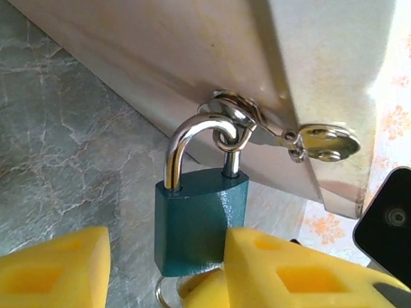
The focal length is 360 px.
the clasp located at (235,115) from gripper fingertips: 38 mm.
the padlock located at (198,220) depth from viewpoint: 94 mm.
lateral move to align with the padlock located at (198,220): 8 mm right.
